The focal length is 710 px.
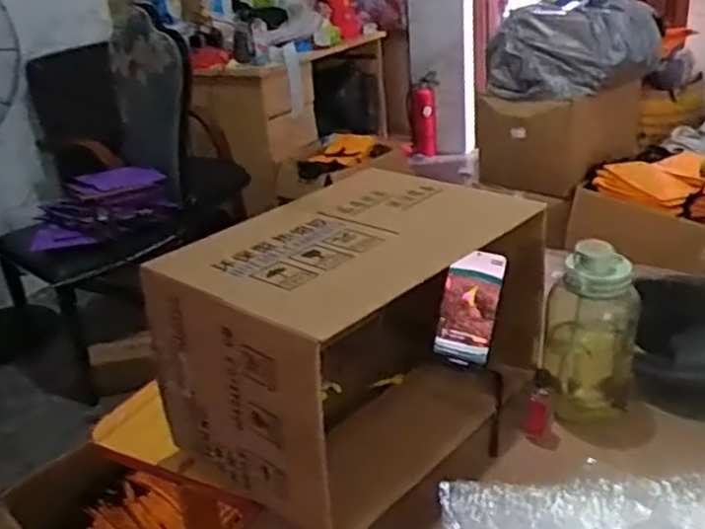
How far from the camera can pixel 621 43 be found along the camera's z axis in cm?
237.5

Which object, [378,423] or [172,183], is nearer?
[378,423]

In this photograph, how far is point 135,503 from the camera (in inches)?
55.00

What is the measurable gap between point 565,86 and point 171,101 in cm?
133.4

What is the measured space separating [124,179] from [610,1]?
5.893ft

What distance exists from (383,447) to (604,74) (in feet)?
6.354

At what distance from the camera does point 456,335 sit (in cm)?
94.8

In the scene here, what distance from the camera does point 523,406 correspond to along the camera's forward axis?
0.891m

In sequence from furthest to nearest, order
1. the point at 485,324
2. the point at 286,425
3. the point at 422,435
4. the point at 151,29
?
the point at 151,29 > the point at 485,324 > the point at 422,435 > the point at 286,425

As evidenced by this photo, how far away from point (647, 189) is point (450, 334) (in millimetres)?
1824

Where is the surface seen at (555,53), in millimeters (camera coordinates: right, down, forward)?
(713, -739, 2500)

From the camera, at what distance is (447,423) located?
867 mm

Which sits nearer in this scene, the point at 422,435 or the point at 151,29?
the point at 422,435

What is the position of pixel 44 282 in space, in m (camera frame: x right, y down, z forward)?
(-0.896, 0.053, 2.072)

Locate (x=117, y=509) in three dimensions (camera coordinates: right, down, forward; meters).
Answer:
(-0.462, 0.483, 1.401)

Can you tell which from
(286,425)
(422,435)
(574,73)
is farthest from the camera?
(574,73)

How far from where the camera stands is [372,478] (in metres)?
0.786

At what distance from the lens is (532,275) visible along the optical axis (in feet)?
3.056

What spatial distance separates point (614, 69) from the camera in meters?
2.366

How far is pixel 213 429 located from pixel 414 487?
0.230 m

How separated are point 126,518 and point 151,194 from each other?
0.979m

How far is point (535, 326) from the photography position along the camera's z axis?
0.941 metres

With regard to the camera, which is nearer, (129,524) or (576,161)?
(129,524)
